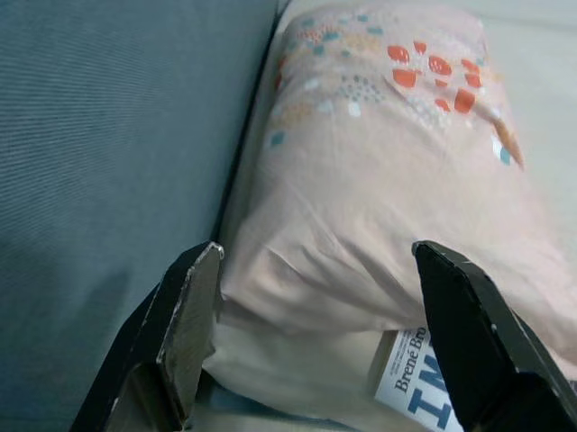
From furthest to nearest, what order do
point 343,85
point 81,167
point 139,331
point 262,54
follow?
1. point 262,54
2. point 343,85
3. point 81,167
4. point 139,331

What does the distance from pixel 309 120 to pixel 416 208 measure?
16.9cm

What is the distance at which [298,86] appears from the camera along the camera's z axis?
0.498 meters

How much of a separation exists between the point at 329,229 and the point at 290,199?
53 mm

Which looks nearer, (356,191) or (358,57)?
(356,191)

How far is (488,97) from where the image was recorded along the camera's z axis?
507mm

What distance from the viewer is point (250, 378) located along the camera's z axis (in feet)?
1.360

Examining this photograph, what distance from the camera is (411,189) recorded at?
0.377 m

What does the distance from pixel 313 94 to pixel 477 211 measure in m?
0.245

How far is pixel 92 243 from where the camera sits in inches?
6.75

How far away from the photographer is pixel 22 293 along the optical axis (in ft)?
0.429

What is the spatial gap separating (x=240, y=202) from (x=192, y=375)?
0.403m

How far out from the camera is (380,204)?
0.361 m

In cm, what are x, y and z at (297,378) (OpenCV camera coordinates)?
(0.6, 18.4, 41.2)

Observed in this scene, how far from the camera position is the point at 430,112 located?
1.475ft

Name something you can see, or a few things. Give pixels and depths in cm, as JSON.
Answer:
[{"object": "pillow", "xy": [379, 181], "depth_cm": 37.8}]

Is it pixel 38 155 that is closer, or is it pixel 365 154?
pixel 38 155

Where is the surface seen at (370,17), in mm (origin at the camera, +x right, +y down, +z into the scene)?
(129, -324, 598)
